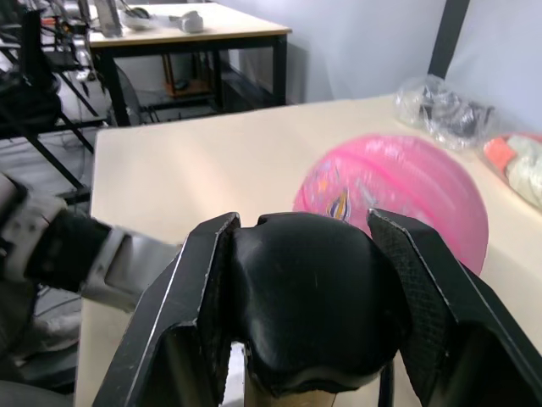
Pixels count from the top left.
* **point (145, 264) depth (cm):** 26.8
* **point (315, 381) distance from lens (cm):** 6.3
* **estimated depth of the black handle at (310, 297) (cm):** 6.7
